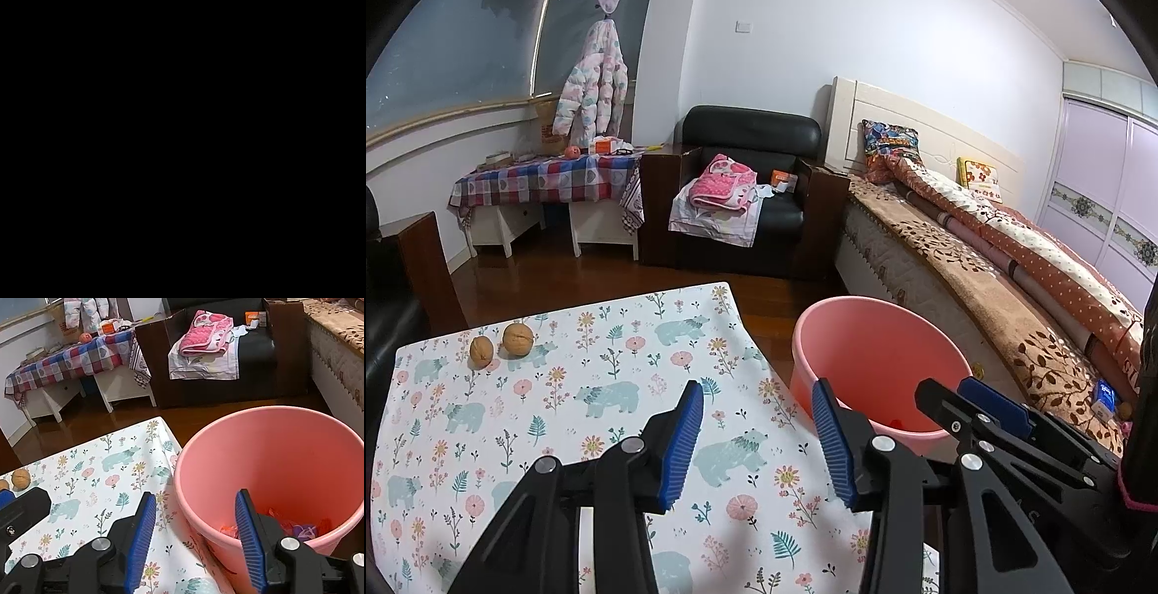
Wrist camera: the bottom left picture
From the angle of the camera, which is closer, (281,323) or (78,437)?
(281,323)

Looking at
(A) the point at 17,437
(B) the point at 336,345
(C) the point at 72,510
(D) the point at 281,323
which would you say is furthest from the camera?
(A) the point at 17,437

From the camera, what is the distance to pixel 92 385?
2116 millimetres

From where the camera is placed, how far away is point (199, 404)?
4.760 feet

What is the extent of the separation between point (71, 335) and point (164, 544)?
6.197ft

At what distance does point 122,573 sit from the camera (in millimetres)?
72

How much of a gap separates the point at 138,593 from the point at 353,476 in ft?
0.883

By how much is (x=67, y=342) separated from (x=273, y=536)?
2.093 meters

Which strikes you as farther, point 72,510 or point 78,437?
point 78,437

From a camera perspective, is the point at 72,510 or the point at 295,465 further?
the point at 295,465

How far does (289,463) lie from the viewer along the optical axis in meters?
0.355

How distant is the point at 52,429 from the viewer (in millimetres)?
1813

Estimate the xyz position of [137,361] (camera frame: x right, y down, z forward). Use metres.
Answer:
(-0.260, -0.484, 1.352)

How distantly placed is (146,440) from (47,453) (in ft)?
4.714

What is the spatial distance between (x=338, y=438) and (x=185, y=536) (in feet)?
0.733

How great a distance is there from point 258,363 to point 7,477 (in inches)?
46.31

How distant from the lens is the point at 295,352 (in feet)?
3.650

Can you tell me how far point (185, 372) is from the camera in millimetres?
1273

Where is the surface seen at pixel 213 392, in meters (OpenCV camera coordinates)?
(0.176, -0.301, 1.369)

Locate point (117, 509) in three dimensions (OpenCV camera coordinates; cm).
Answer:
(-8.4, 8.2, 30.6)

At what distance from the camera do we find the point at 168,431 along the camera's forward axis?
1.453 ft

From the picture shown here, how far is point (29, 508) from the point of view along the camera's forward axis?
12.1 centimetres

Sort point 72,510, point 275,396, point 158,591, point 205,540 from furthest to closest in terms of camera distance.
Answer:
1. point 275,396
2. point 72,510
3. point 205,540
4. point 158,591
